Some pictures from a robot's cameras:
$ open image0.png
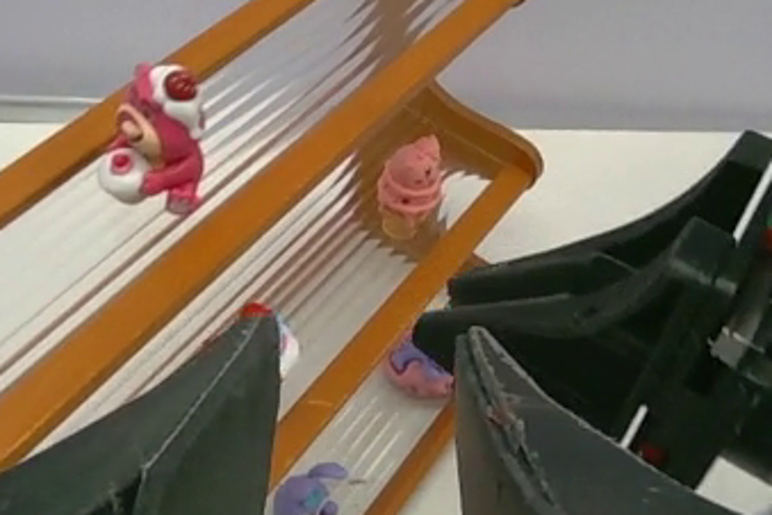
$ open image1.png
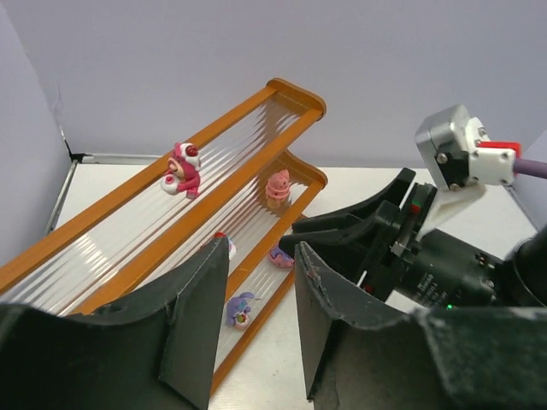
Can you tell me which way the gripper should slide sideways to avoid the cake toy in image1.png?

right

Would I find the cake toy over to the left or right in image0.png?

left

